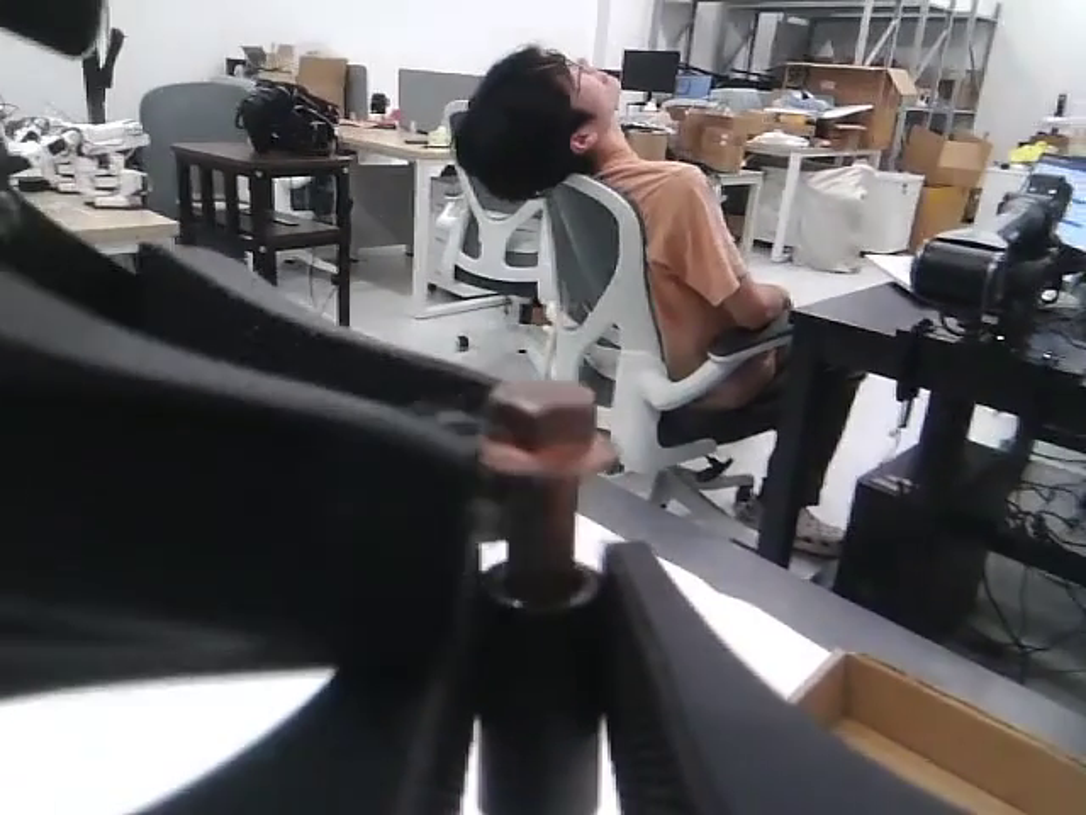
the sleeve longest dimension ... 0.2 m
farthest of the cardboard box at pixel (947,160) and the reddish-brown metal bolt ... the cardboard box
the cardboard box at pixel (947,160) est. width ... 0.3 m
